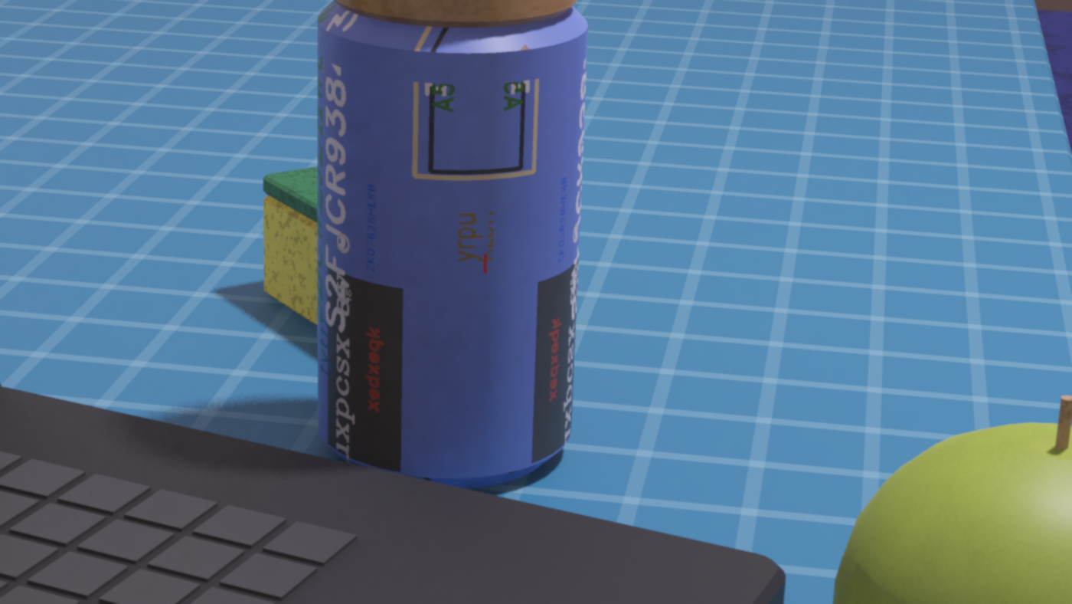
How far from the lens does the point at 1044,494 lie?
41.6 centimetres

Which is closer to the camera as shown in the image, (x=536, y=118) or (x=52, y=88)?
(x=536, y=118)

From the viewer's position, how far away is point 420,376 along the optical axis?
56.4 cm

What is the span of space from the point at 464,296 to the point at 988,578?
0.186 metres

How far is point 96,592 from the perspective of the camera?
1.627 ft

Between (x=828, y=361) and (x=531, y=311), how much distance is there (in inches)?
5.60

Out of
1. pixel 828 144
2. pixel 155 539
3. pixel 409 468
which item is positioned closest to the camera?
pixel 155 539

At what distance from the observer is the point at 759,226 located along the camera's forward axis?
0.797m

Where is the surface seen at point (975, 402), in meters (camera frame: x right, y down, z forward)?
(0.127, 0.029, 0.648)

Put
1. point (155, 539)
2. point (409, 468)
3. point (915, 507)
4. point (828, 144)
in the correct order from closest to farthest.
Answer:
point (915, 507)
point (155, 539)
point (409, 468)
point (828, 144)

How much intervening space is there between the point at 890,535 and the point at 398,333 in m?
0.173

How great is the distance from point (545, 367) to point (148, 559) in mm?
119

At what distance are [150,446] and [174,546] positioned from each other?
2.37 inches

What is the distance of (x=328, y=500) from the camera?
0.544 meters

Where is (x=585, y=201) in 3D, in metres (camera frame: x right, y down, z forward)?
(0.018, -0.036, 0.817)

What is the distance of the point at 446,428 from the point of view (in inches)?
22.37

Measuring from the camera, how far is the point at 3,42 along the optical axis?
1013mm

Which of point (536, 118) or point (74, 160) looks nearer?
point (536, 118)

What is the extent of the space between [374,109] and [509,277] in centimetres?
5.4

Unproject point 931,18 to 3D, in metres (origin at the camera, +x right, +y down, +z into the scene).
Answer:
(0.198, -0.142, 1.121)

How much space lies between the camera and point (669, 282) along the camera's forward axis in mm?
738

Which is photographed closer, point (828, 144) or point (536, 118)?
point (536, 118)

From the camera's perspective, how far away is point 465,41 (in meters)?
0.536
